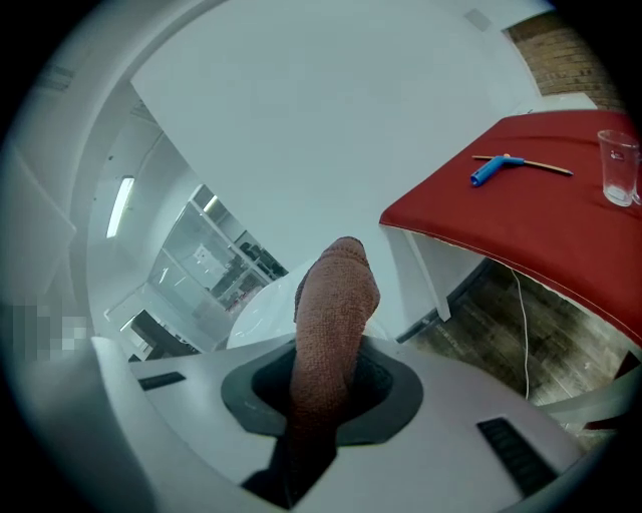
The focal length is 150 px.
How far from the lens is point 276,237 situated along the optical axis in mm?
490

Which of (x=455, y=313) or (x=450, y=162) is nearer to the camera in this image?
(x=450, y=162)

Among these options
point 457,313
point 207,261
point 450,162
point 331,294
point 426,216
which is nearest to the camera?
point 331,294

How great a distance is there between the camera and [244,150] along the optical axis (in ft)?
1.249

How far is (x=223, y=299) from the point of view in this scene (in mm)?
2729

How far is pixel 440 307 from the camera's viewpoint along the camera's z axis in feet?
2.102

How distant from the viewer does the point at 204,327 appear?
286.4cm

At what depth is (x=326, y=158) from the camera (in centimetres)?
42.0

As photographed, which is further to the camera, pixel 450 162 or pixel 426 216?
pixel 450 162

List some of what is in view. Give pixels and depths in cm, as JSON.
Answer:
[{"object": "brown cloth", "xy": [331, 320], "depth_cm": 7.1}]

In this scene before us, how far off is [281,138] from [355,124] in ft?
0.783

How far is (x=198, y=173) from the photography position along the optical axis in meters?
0.381

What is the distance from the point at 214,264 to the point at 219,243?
396 millimetres

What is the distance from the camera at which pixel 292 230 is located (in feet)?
1.602

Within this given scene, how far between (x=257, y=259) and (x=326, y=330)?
328.9cm

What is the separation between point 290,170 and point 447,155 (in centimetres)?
61.6

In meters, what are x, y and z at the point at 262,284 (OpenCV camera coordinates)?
(-1.157, 0.501, 2.723)

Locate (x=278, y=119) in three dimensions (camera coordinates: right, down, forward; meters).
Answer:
(-0.139, -0.424, 0.359)
